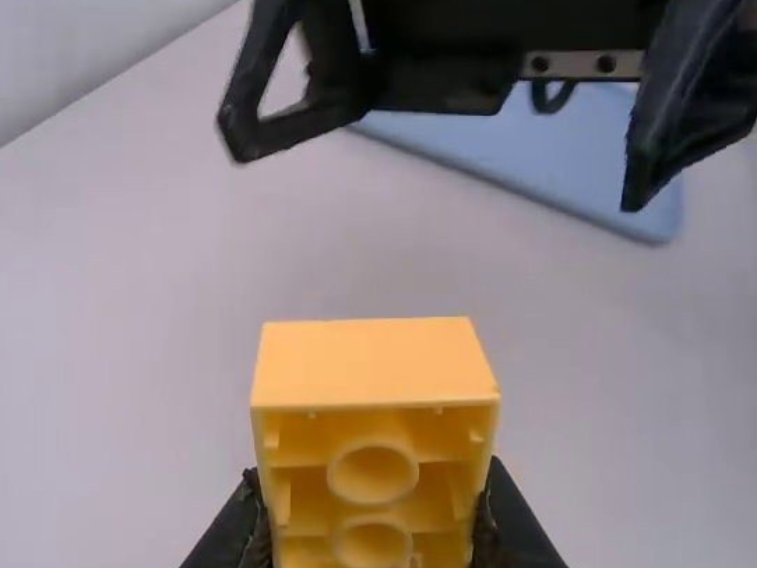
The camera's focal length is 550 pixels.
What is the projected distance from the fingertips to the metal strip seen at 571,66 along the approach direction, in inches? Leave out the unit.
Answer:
4.6
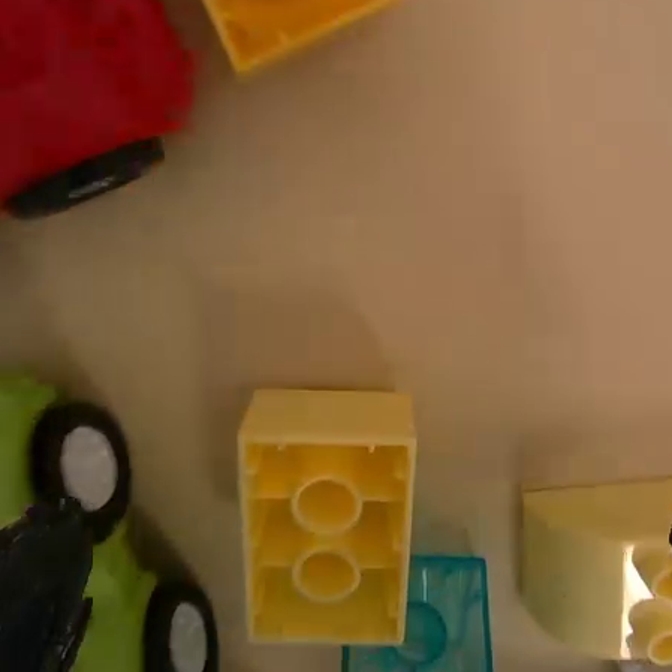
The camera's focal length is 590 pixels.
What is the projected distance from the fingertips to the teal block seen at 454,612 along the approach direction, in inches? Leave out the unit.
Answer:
0.7
